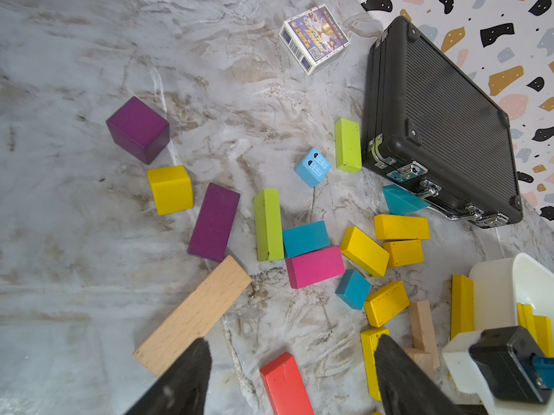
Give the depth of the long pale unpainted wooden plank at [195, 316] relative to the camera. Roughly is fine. 179mm
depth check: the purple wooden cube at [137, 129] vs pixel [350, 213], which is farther Pixel [350, 213]
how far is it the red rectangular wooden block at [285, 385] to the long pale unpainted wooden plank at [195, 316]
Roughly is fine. 93mm
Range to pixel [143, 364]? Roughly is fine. 160mm
